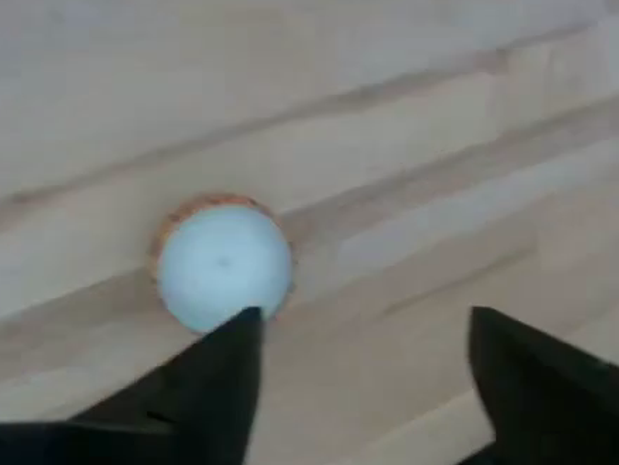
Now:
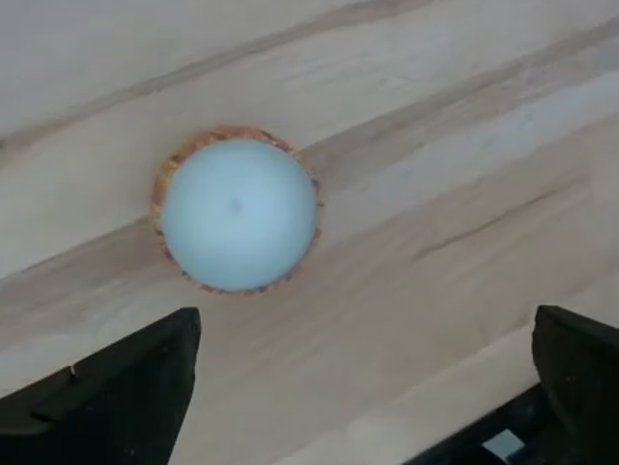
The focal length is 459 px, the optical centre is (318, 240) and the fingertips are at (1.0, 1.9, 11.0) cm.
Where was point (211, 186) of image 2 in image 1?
[204, 244]
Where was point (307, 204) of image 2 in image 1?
[284, 262]
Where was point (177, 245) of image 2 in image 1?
[170, 293]
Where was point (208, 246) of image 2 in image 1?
[197, 295]
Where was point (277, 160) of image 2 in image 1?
[261, 223]
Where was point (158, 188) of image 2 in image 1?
[156, 243]
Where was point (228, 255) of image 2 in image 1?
[214, 303]
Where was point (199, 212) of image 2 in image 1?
[193, 265]
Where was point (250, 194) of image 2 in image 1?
[237, 252]
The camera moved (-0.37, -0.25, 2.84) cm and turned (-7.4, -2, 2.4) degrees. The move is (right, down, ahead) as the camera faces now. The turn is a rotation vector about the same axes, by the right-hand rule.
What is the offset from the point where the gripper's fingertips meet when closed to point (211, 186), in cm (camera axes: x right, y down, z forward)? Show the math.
Same point in image 1: (204, 244)
Lens distortion: small
Without the rotation = (204, 244) rotated by (7.4, 2, -2.4) degrees = (219, 189)
Shift in x = 219 - 211 = 8 px, too small to triangulate
Depth by eye ≈ 16.0 cm
Right of the camera = (x - centre x) * depth / focal length = (211 - 318) * 16.0 / 459 = -3.7 cm
Down from the camera = (y - centre y) * depth / focal length = (186 - 240) * 16.0 / 459 = -1.9 cm
Offset = (right, down, depth) - fingertips = (-3.7, -1.9, 16.0) - (1.0, 1.9, 11.0) = (-4.7, -3.8, 5.0) cm
Between the fingers? no
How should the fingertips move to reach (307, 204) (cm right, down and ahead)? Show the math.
Same point in image 1: (284, 262)
Lens distortion: small
Without the rotation = (284, 262) rotated by (7.4, 2, -2.4) degrees = (300, 204)
Shift in x = 300 - 307 = -7 px, too small to triangulate
Depth by eye ≈ 17.5 cm
Right of the camera = (x - centre x) * depth / focal length = (307 - 318) * 17.5 / 459 = -0.4 cm
Down from the camera = (y - centre y) * depth / focal length = (204 - 240) * 17.5 / 459 = -1.4 cm
Offset = (right, down, depth) - fingertips = (-0.4, -1.4, 17.5) - (1.0, 1.9, 11.0) = (-1.4, -3.3, 6.5) cm
Between the fingers? no
